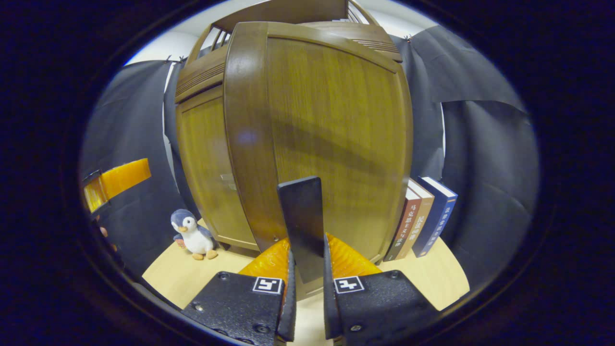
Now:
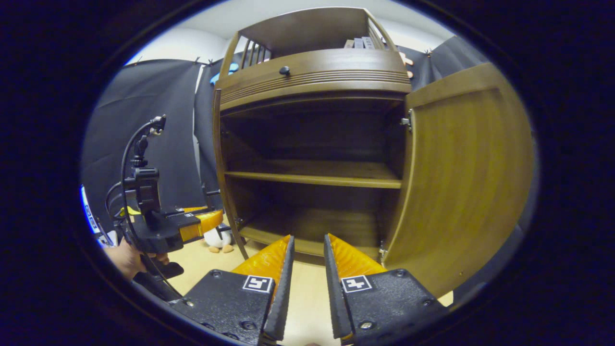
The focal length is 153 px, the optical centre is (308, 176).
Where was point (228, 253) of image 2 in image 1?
[213, 259]
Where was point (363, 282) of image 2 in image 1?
on the gripper
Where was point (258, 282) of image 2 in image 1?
on the gripper
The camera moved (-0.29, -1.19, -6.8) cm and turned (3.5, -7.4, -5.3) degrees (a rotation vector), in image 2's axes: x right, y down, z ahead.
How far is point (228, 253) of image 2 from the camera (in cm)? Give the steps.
Match in image 1: (213, 259)
Lens distortion: too large to triangulate
Estimated depth ~ 51.5 cm
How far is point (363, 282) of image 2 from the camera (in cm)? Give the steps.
Match in image 1: it moves with the camera, so can't triangulate
Estimated depth ~ 6.0 cm
